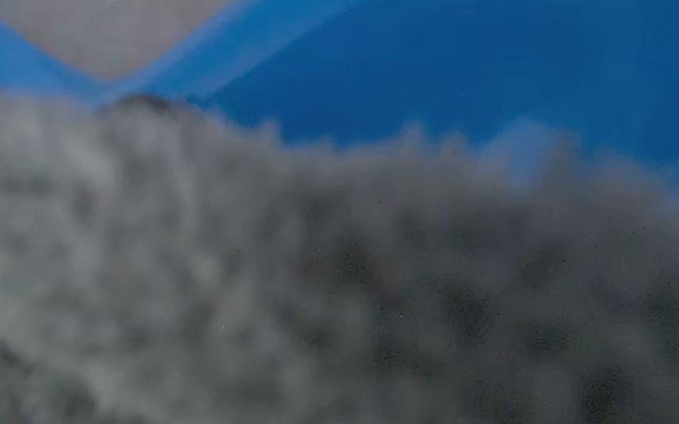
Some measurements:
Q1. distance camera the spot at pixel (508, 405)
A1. Looks like 78 mm.

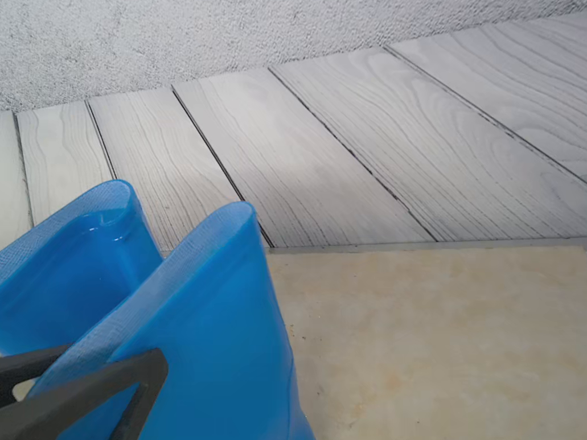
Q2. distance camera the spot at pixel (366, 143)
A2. Looks like 500 mm.

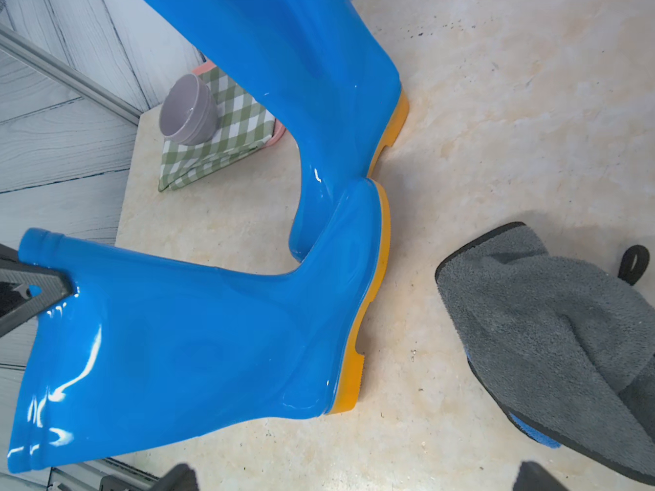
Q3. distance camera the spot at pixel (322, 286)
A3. Looks like 302 mm.

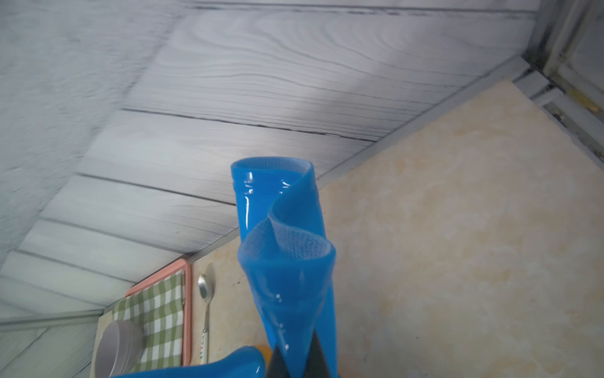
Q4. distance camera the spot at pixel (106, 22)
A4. Looks like 171 mm.

